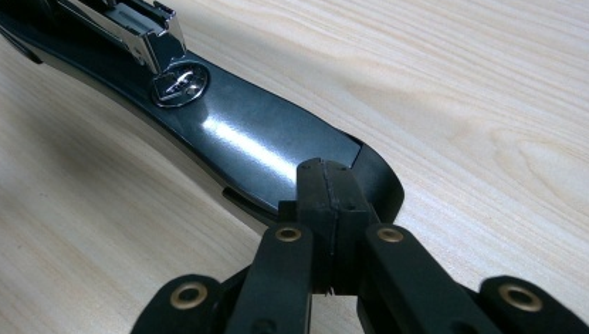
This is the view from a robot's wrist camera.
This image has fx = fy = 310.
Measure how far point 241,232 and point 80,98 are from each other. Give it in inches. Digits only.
4.3
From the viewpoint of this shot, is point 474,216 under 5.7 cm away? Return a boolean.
False
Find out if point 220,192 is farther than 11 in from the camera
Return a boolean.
False
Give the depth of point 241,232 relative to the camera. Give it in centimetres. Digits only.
12.3
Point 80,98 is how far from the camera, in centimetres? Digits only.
15.2
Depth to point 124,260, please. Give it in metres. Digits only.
0.117
